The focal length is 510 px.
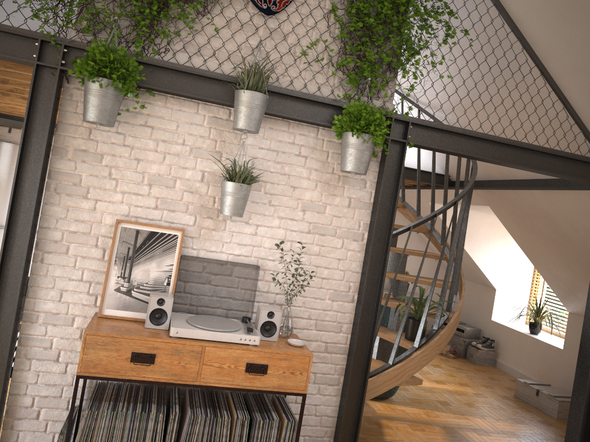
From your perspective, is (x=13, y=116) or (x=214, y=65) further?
(x=13, y=116)

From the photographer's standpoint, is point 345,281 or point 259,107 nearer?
point 259,107

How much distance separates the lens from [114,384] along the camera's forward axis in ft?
10.1

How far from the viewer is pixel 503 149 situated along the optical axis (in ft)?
12.1

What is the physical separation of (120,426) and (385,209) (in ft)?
6.82

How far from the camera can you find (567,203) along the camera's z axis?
474 cm

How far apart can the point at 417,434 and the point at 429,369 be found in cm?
228

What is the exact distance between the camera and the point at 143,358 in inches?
108

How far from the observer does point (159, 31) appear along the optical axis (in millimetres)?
3090

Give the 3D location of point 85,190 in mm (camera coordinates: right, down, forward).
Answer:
(-1264, -55, 3080)

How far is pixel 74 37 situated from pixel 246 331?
2020mm

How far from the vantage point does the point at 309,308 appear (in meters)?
3.43

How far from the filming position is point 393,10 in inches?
137

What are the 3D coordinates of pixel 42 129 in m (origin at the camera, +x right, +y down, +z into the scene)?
(-1.48, -0.41, 2.98)

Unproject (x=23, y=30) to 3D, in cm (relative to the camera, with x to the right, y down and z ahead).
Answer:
(-157, -98, 295)

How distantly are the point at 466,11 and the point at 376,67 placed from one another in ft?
3.76

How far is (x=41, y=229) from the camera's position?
3.03 meters

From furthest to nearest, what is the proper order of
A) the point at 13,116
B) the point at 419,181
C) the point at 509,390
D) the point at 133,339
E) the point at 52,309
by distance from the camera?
the point at 13,116 > the point at 509,390 > the point at 419,181 > the point at 52,309 > the point at 133,339

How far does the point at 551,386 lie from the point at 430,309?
3.04 meters

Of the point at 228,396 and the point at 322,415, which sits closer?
the point at 228,396

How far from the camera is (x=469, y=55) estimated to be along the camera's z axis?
4.37 m

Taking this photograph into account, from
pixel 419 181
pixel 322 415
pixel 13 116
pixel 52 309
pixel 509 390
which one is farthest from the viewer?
pixel 13 116

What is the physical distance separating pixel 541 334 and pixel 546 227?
255 centimetres
